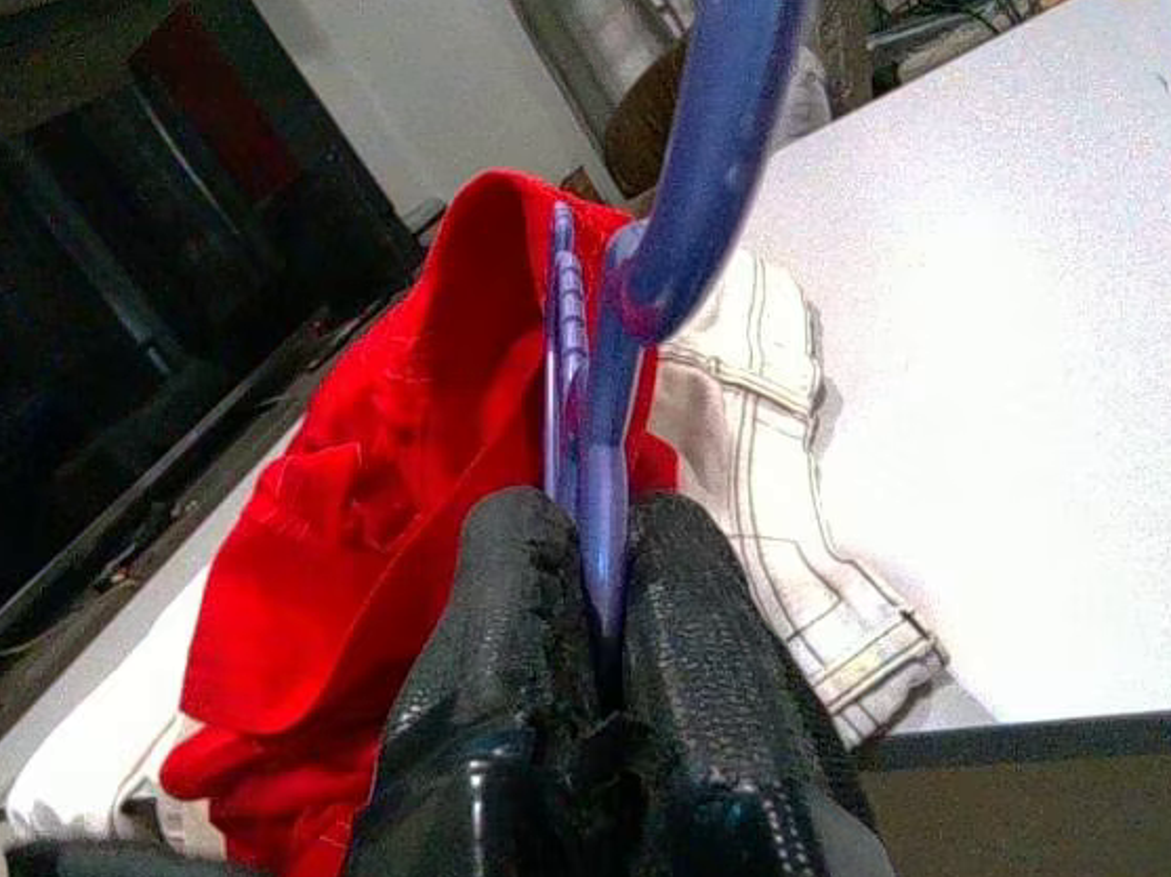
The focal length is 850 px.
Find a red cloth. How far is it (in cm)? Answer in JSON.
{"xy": [337, 562], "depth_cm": 30.5}
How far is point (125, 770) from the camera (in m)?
0.485
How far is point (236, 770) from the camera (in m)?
0.272
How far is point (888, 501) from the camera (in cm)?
31.7
